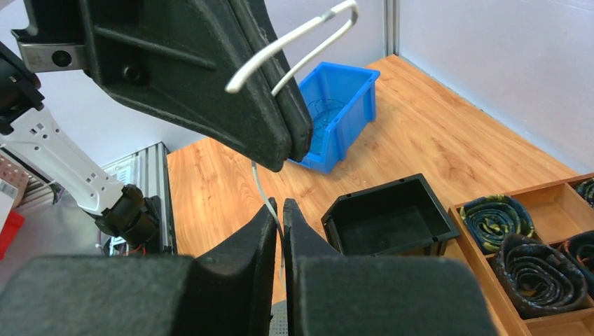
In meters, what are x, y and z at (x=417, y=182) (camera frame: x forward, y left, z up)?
(0.491, -0.200, -0.027)

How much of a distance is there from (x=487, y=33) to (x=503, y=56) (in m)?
0.05

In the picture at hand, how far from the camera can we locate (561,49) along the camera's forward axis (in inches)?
18.25

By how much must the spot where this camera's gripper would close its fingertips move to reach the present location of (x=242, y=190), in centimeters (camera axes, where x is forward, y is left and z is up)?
(51.6, 10.9, -3.3)

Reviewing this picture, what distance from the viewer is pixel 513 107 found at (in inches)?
23.17

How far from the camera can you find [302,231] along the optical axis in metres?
0.10

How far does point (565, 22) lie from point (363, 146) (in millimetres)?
376

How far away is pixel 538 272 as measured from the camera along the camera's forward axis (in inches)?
15.47

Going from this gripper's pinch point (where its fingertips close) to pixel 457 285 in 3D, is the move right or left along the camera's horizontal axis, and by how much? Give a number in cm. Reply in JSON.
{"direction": "right", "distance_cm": 2.3}

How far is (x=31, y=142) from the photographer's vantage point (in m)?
0.40

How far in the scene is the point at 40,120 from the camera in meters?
0.40

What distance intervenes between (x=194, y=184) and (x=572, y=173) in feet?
2.43

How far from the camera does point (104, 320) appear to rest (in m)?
0.03

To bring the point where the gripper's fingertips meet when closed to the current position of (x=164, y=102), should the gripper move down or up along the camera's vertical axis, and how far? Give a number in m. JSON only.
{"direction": "up", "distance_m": 0.043}

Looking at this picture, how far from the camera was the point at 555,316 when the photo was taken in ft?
1.14

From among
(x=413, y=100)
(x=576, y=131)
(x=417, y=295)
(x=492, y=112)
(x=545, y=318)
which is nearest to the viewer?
(x=417, y=295)

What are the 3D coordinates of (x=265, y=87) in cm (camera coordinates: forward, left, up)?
(8.8, 0.9, 2.3)

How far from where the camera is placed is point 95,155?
813 mm

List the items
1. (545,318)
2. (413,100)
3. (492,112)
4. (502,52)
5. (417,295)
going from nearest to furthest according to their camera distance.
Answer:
(417,295) → (545,318) → (502,52) → (492,112) → (413,100)

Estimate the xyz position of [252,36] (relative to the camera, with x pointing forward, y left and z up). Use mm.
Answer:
(89, 12, 39)

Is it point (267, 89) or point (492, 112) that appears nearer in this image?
point (267, 89)

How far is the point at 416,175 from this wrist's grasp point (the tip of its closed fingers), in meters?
0.40

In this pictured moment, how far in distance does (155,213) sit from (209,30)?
0.66 m

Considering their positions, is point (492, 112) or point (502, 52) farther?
point (492, 112)

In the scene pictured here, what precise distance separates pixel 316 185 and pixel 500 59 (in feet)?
1.41

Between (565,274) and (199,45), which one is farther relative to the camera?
(565,274)

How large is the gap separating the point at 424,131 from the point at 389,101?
13.4 centimetres
